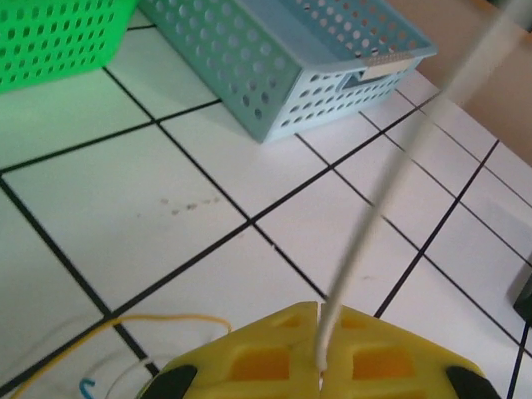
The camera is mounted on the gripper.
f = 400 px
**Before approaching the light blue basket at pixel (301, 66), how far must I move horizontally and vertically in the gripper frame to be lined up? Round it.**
1 centimetre left and 3 centimetres up

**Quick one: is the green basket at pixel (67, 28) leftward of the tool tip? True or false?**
True

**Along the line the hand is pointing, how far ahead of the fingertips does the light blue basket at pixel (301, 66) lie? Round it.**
Approximately 19 centimetres

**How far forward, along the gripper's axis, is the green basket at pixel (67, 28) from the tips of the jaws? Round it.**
Approximately 17 centimetres

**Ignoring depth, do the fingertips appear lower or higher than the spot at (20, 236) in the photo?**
Lower

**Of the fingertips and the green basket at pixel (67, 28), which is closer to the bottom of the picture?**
The fingertips

